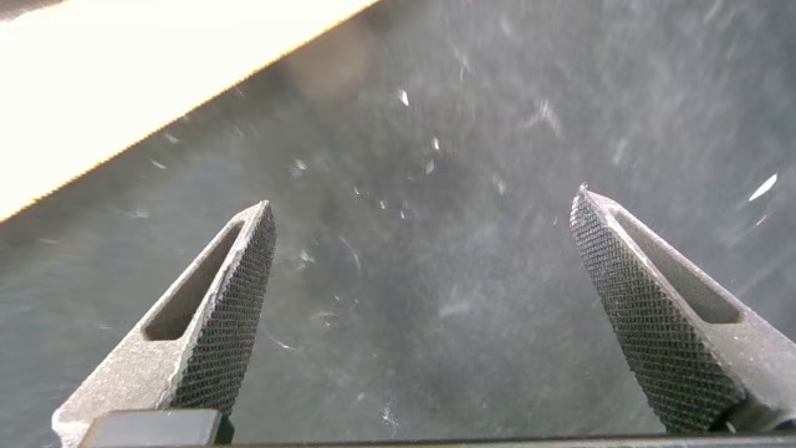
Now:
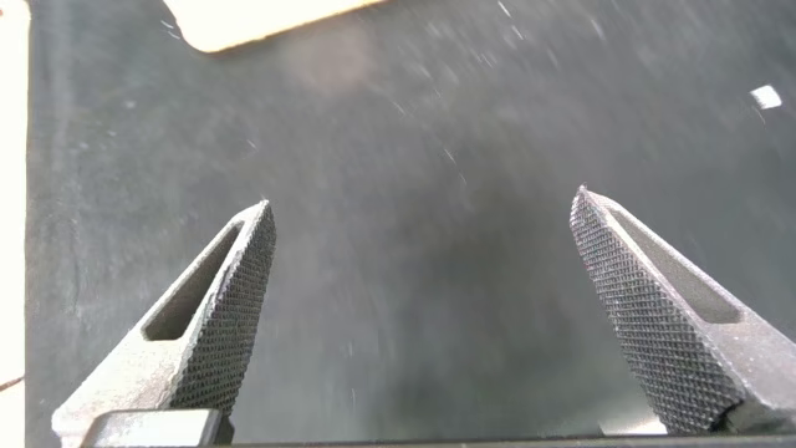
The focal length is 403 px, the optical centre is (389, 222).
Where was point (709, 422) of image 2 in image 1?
on the gripper
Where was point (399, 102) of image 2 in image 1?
[276, 330]
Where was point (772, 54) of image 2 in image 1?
[753, 108]
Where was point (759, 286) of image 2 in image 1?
out of view
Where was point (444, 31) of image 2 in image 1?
[313, 161]
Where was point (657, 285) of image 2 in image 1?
on the gripper
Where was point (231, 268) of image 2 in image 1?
on the gripper
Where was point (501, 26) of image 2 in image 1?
[404, 132]
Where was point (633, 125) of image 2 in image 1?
hidden
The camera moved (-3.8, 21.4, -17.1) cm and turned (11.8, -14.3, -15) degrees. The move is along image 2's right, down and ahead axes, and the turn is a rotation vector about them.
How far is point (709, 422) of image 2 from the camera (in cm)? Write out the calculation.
In image 1: it moves with the camera, so can't triangulate
Estimated depth: about 7.2 cm
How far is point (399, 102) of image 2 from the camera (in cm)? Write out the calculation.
In image 1: (276, 330)
Lens distortion: small
Corrected for the turn = (276, 330) rotated by (-11.8, 14.3, 15) degrees = (339, 395)
Parallax in y = 395 - 102 = 293 px
Pixels from centre = 395 - 222 = 173 px
Depth = (focal length * move down - pixels from centre * move ahead) / parallax = (403 * 21.4 - 173 * (-17.1)) / 293 = (8624.2 - (-2958.3)) / 293 = 11582.5 / 293 = 39.5 cm
